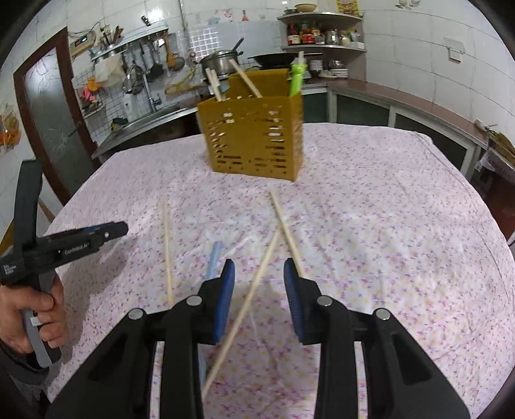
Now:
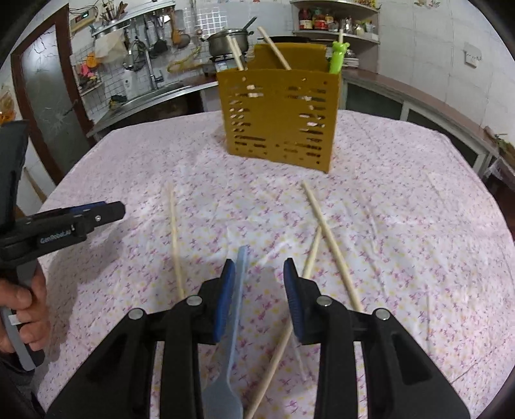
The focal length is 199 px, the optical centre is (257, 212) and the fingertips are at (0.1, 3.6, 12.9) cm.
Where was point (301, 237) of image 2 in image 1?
[263, 233]
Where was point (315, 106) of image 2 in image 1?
[277, 126]
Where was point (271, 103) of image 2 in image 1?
[243, 126]
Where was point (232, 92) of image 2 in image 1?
[211, 120]
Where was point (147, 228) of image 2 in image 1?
[146, 232]
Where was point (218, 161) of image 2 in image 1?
[204, 178]
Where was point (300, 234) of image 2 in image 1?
[262, 231]
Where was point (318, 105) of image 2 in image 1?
[279, 125]
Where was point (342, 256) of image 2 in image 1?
[295, 247]
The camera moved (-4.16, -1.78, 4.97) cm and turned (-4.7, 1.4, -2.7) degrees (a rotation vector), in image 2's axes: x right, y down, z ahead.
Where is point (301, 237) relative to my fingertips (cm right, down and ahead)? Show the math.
Same point in image 1: (263, 233)
Lens distortion: small
Corrected for the turn = (263, 233) rotated by (4.7, -1.4, 2.7) degrees = (258, 217)
Disparity in x = 258 - 301 = -43 px
Pixels from centre = 258 - 257 = 1 px
Depth = (focal length * move right - pixels from centre * move ahead) / disparity = (199 * (-4.16) - 1 * 4.97) / (-43) = (-827.84 - 4.97) / (-43) = -832.81 / (-43) = 19.4 cm
Right of the camera = (x - centre x) * depth / focal length = (301 - 257) * 19.4 / 199 = 4.3 cm
Down from the camera = (y - centre y) * depth / focal length = (237 - 212) * 19.4 / 199 = 2.4 cm
From the fingertips = (right, down, depth) - fingertips = (4.3, 2.4, 19.4) - (0.1, 3.6, 12.9) = (4.2, -1.2, 6.5) cm
If I closed now, would that point be between the fingertips? no
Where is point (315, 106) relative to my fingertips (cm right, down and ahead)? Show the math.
Same point in image 1: (277, 126)
Lens distortion: too large to triangulate
Estimated depth ≈ 19.5 cm
Right of the camera ≈ 6.5 cm
Down from the camera ≈ -12.0 cm
From the fingertips = (right, down, depth) - fingertips = (6.5, -12.0, 19.5) - (0.1, 3.6, 12.9) = (6.4, -15.6, 6.6) cm
If I closed now, would that point be between the fingertips? no
